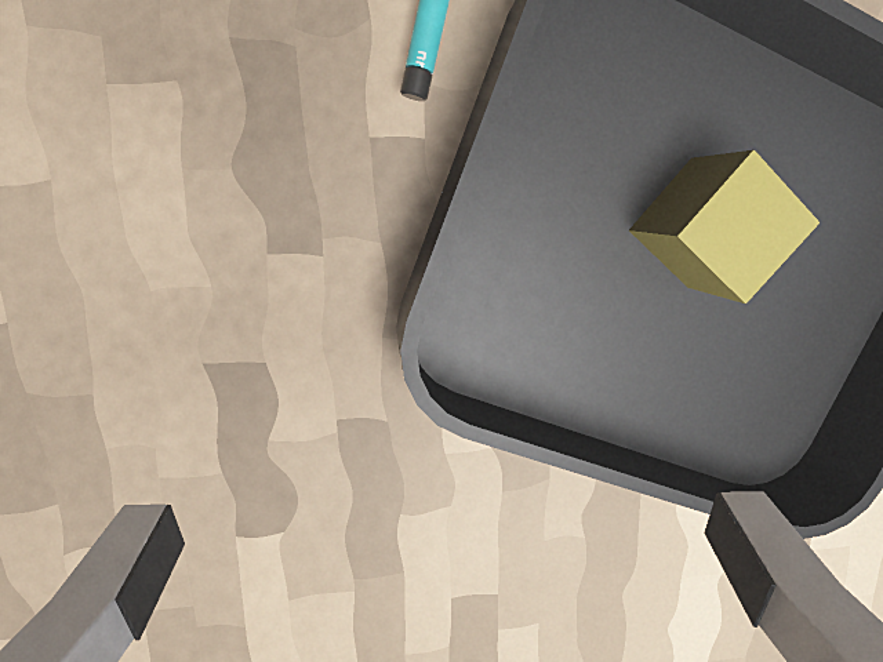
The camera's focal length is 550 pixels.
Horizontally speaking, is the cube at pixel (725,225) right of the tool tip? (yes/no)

yes

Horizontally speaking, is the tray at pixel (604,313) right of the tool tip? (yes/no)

yes

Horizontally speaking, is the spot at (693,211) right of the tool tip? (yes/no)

yes

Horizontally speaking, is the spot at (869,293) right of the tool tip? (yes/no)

yes

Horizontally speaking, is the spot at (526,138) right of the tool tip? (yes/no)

yes

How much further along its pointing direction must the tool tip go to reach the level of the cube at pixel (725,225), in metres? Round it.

0.15 m

